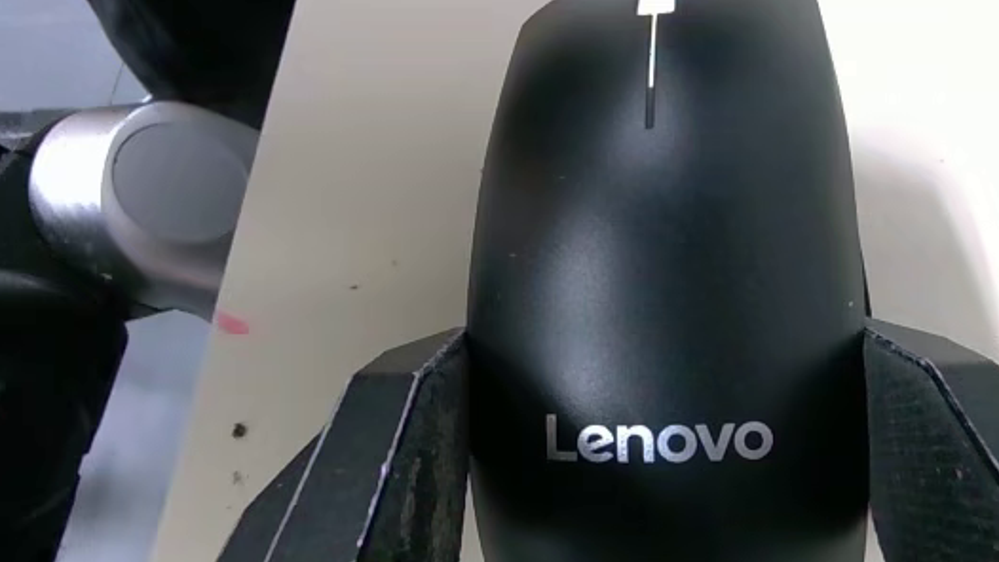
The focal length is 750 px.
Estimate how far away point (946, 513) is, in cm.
6.8
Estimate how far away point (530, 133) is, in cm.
10.5
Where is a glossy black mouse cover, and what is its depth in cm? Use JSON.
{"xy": [669, 289], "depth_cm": 8.7}
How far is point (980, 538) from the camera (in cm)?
6.2
